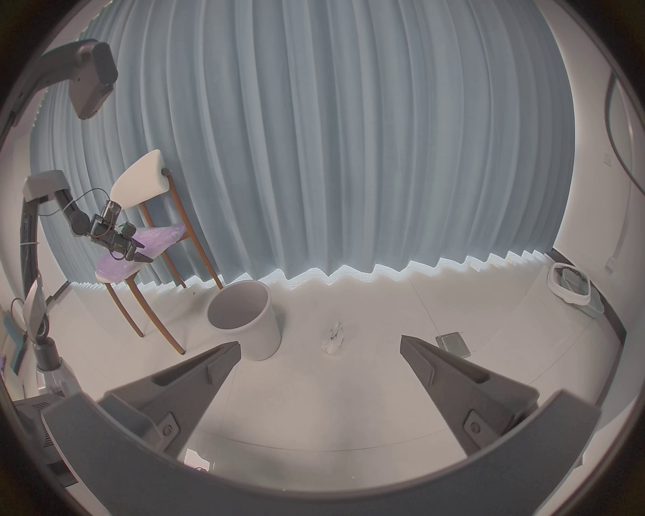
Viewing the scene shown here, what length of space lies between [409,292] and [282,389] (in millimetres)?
700

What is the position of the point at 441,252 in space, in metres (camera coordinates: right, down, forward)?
(0.699, -0.031, 0.895)

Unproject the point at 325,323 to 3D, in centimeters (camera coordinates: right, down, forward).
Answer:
(1.5, 27.2, 69.8)

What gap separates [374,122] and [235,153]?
0.583 metres

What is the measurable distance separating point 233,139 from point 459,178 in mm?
1050

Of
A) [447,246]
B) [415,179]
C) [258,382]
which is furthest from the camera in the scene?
[447,246]

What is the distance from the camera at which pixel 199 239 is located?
31.19 inches

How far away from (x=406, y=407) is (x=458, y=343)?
0.337 m

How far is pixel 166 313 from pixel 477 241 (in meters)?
1.966

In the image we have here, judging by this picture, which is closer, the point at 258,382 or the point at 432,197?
the point at 258,382

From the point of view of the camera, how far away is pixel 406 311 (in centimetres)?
70.5

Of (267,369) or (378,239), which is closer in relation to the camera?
(267,369)

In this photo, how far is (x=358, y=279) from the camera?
3.044ft

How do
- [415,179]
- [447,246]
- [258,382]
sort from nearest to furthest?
[258,382] < [415,179] < [447,246]

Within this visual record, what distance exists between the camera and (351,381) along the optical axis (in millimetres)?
488

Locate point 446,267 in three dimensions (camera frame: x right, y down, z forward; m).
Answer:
(0.759, 0.057, 0.928)

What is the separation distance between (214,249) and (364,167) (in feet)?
2.722

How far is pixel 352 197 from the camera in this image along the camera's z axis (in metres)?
0.746

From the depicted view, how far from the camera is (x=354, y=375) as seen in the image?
0.505m

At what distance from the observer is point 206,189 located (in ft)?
2.310

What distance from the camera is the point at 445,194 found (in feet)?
2.326

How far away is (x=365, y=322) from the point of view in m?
0.684

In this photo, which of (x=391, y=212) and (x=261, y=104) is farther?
(x=391, y=212)
